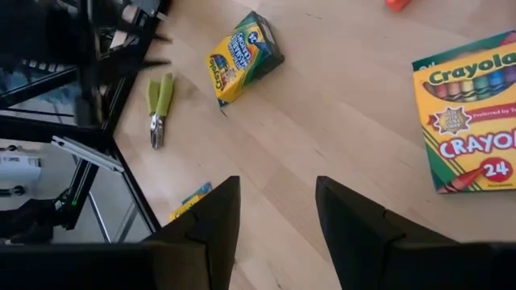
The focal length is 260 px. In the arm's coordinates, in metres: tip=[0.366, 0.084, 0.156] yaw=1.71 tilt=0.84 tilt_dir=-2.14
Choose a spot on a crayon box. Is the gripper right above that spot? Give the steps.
Crayon box: pixel (246, 55)
Going straight down, the gripper lands at: (389, 185)
Offset right in the picture ≈ -0.148 m
Offset up in the picture ≈ 0.159 m
Picture right, in the arm's axes = (cos(yaw), sin(yaw)) = (cos(1.71), sin(1.71)) = (-0.139, 0.990)
Picture up, in the arm's axes = (-sin(yaw), cos(yaw)) = (-0.990, -0.139)
Move = offset right × picture right + offset up × picture up = -0.148 × (-0.139, 0.990) + 0.159 × (-0.990, -0.139) = (-0.137, -0.169) m
New position = tip + move = (0.366, 0.084) + (-0.137, -0.169) = (0.229, -0.085) m
Length of the move = √((-0.137)² + (-0.169)²) = 0.218 m
Lined up (within 0.02 m)? 0.218 ≥ 0.02, so no
